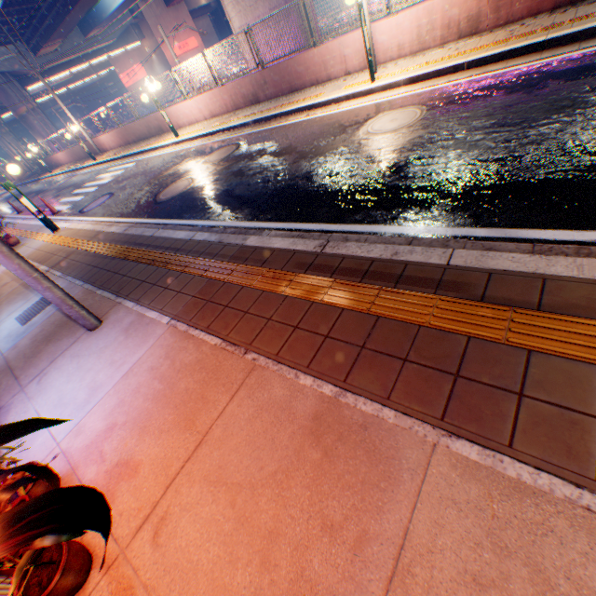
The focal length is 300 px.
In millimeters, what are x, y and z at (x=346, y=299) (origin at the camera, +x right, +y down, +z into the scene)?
(462, 13, 2816)

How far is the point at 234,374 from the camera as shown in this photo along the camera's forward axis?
2.68 m

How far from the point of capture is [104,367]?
3475 millimetres

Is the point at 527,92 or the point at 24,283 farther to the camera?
the point at 24,283

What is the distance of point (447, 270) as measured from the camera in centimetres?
262

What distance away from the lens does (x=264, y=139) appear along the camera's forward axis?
29.6ft

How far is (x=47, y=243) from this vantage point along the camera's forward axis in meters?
8.87

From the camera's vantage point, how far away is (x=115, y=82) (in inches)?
2544

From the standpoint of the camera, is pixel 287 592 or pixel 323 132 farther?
pixel 323 132

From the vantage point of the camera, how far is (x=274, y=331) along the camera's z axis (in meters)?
2.87

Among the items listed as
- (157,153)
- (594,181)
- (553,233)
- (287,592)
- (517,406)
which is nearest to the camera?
(287,592)

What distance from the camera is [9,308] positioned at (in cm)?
607

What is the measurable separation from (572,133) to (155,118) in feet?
60.9

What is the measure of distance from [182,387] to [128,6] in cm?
3921

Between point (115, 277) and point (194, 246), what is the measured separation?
1.59m

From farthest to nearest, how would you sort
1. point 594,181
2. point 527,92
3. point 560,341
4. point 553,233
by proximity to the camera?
point 527,92 → point 594,181 → point 553,233 → point 560,341

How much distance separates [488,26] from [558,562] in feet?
34.2

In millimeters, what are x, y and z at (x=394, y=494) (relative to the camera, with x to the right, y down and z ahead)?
(535, 1093, 1653)

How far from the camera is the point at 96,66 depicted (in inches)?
1719

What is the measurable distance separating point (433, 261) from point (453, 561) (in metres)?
2.15

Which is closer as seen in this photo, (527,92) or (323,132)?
(527,92)

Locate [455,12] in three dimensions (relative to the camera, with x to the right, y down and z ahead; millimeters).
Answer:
(3919, -7086, 7398)

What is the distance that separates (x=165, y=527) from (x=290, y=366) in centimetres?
136
